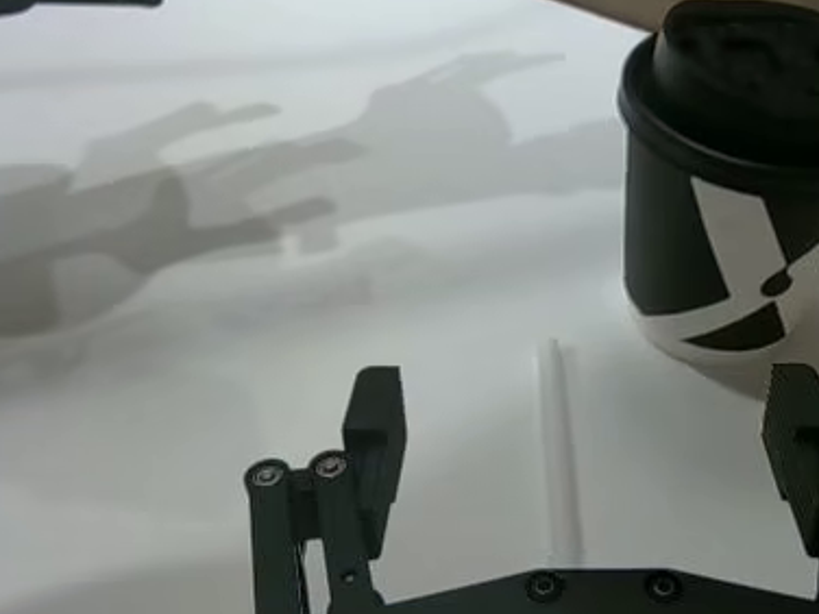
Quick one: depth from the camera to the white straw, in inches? 10.1
